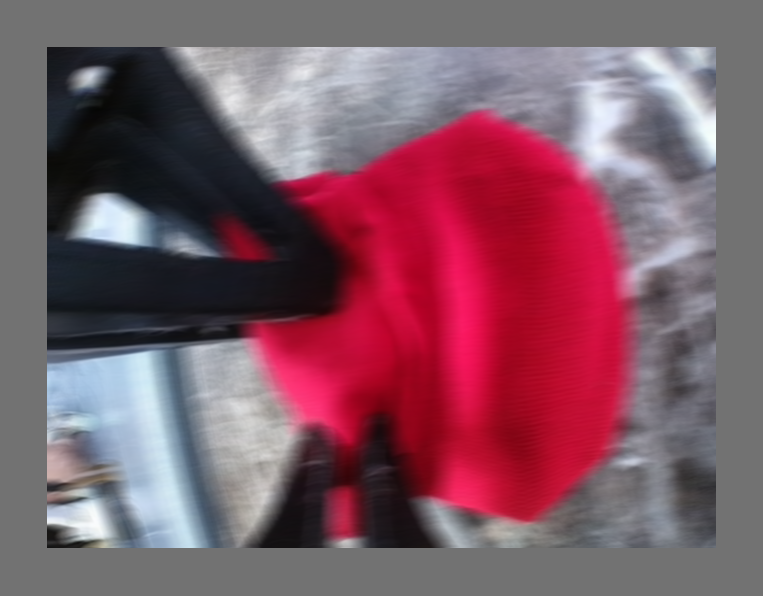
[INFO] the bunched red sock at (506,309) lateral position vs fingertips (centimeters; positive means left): -3
